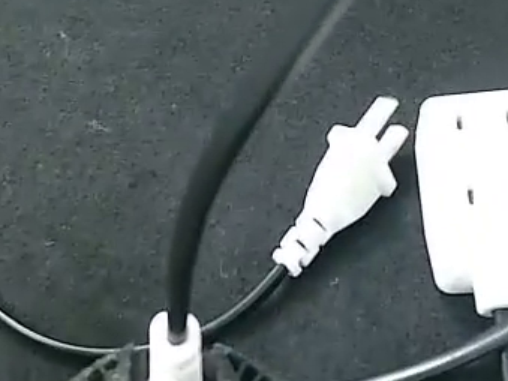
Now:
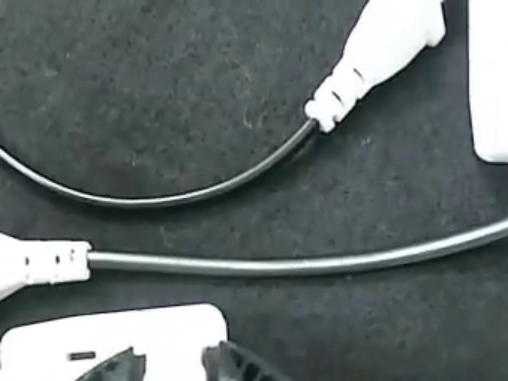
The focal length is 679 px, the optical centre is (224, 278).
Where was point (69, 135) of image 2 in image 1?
[63, 295]
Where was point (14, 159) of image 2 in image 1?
[12, 319]
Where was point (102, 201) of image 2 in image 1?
[91, 352]
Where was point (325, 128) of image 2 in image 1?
[293, 272]
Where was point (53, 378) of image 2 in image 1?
out of view
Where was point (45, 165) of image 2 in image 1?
[40, 323]
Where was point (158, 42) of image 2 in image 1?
[143, 211]
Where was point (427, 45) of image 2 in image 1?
[382, 196]
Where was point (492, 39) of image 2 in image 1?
[435, 186]
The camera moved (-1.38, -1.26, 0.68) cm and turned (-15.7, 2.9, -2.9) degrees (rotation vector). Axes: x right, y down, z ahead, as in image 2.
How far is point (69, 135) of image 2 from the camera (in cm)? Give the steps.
In image 1: (63, 295)
Lens distortion: small
Corrected for the turn = (63, 295) rotated by (15.7, -2.9, 2.9) degrees = (24, 95)
Disparity in x = 24 - 69 = -45 px
Pixels from centre = 24 - 224 = -200 px
Depth = (focal length * move right - pixels from centre * move ahead) / disparity = (679 * (-1.38) - (-200) * 0.68) / (-45) = (-937.02 - (-136)) / (-45) = -801.02 / (-45) = 17.8 cm
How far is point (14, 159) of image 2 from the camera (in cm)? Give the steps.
In image 1: (12, 319)
Lens distortion: small
Corrected for the turn = (12, 319) rotated by (15.7, -2.9, 2.9) degrees = (-29, 117)
Disparity in x = -29 - 14 = -43 px
Pixels from centre = -29 - 224 = -253 px
Depth = (focal length * move right - pixels from centre * move ahead) / disparity = (679 * (-1.38) - (-253) * 0.68) / (-43) = (-937.02 - (-172.04)) / (-43) = -764.98 / (-43) = 17.8 cm
